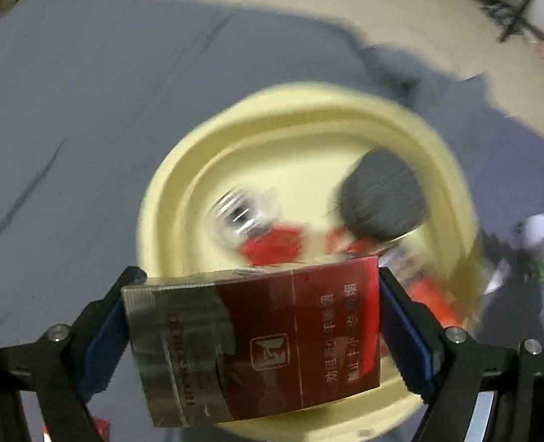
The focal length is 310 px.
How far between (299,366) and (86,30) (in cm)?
37.0

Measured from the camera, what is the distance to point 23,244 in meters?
0.20

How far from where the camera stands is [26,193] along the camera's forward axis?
0.20m

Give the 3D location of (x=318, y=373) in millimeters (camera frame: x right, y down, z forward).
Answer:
(15, 49, 88)

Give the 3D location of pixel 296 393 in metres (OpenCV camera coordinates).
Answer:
(0.009, 0.056, 0.087)

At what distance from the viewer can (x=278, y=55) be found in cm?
25.8

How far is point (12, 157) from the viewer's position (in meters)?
0.21

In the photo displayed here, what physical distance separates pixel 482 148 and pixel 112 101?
0.36 metres

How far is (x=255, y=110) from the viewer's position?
20.7cm

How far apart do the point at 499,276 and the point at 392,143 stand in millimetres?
171

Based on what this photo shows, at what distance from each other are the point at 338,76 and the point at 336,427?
284 mm

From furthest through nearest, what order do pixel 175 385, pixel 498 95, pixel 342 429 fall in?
1. pixel 498 95
2. pixel 342 429
3. pixel 175 385

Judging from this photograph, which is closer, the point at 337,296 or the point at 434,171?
the point at 337,296

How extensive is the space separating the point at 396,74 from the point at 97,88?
0.28 metres

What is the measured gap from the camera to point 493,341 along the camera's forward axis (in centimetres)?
21.8

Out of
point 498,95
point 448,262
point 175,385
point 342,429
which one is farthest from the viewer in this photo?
point 498,95

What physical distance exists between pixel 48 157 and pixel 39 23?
0.21 m

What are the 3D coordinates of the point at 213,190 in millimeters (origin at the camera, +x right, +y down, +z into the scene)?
(-42, -22, 219)

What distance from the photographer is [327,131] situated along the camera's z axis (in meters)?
0.22

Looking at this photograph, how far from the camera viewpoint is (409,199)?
186 millimetres

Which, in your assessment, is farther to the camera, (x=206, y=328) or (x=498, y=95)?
(x=498, y=95)

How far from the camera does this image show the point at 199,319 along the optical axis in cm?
8.2

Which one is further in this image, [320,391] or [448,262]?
[448,262]
